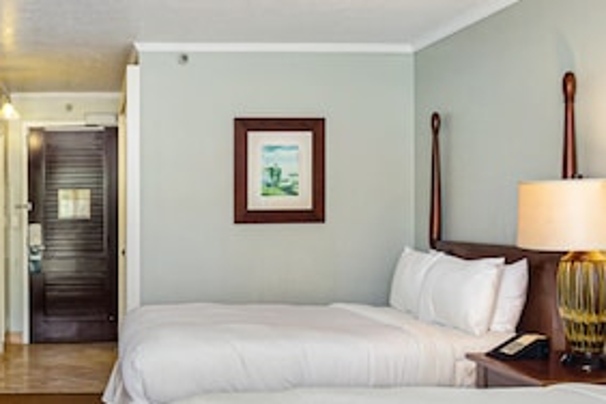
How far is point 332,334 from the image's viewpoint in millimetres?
3872

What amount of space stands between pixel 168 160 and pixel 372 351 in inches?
93.4

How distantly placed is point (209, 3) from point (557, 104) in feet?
6.18

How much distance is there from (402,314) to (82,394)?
2453mm

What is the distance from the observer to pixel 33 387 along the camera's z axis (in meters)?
5.70

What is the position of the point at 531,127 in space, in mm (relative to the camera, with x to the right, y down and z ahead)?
(1166, -373, 4427)

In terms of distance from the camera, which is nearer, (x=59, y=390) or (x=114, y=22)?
(x=114, y=22)

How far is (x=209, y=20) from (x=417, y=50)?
5.48 ft

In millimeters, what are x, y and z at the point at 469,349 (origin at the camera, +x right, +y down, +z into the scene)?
(773, 703, 3878)

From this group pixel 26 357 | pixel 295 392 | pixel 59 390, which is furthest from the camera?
pixel 26 357

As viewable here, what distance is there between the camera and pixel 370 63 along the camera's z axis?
5848 mm

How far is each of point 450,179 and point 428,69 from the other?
83 cm

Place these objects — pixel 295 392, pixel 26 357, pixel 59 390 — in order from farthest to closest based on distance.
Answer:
pixel 26 357
pixel 59 390
pixel 295 392

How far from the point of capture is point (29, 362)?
6740mm

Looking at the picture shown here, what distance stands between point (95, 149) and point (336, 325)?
4.47 meters

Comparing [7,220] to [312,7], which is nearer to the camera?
[312,7]

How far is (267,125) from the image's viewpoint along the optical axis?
564 centimetres

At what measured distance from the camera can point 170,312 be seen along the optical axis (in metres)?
4.51

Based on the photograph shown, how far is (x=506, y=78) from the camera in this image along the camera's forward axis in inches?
185

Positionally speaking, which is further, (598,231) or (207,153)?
(207,153)

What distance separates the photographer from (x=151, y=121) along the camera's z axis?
546 cm

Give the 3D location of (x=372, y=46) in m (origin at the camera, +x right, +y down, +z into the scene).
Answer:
(0.46, -1.08, 5.82)

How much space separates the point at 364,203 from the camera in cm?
581
